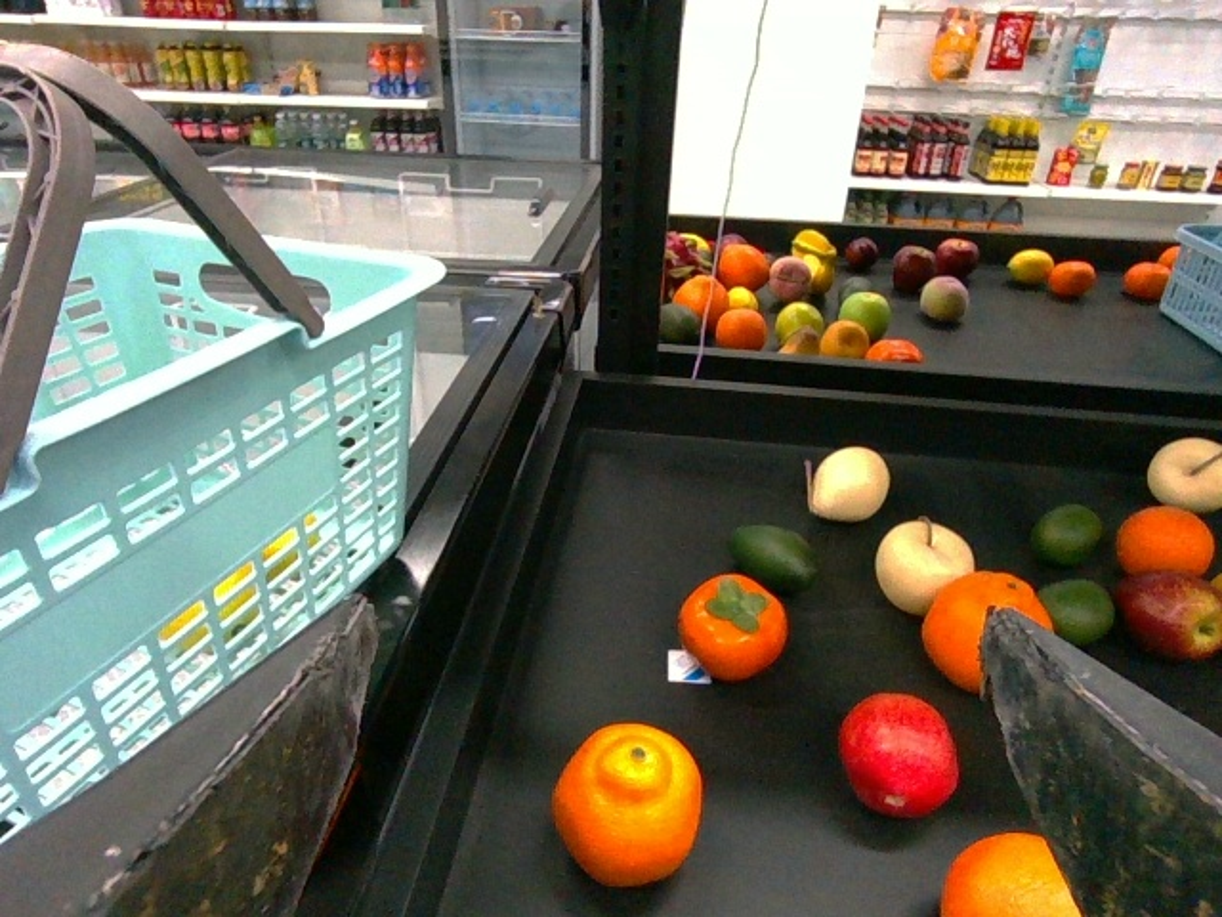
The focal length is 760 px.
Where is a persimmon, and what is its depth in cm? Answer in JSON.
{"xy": [732, 627], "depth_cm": 59.9}
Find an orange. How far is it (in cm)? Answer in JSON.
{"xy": [627, 801], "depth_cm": 45.2}
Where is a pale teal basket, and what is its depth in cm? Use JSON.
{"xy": [191, 442], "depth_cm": 29.3}
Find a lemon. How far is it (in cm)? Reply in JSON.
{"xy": [1032, 266], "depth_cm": 152.2}
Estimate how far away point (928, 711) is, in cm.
52.0
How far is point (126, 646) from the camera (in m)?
0.299
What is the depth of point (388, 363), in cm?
41.0
